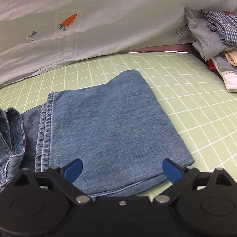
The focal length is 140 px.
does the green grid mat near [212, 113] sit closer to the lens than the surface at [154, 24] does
Yes.
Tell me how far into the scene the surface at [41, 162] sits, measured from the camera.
6.8 inches.
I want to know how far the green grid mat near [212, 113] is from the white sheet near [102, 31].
15.7 inches.
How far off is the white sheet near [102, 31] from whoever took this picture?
14.7 inches.
